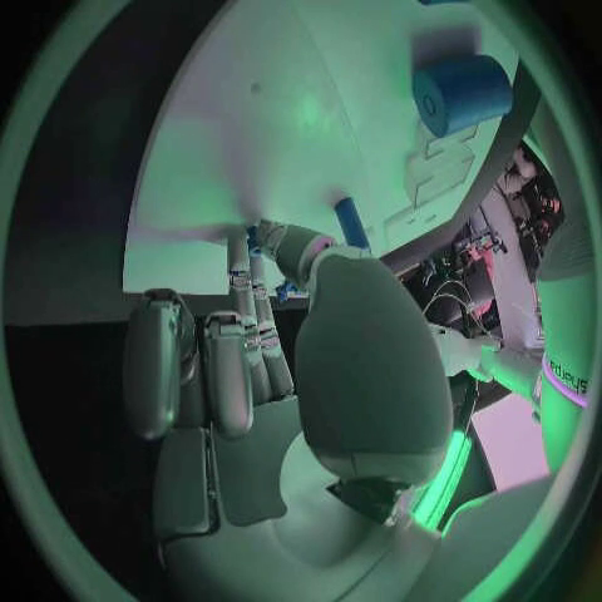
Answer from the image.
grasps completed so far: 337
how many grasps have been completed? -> 337 grasps
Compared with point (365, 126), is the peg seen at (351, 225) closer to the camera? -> Nope
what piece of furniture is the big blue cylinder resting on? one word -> table
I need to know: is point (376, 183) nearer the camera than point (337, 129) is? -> Nope
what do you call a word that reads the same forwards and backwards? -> a word like that is called a palindrome.
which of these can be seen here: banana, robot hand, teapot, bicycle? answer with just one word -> hand
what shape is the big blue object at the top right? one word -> cylinder
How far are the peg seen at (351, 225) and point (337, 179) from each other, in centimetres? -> 2.9
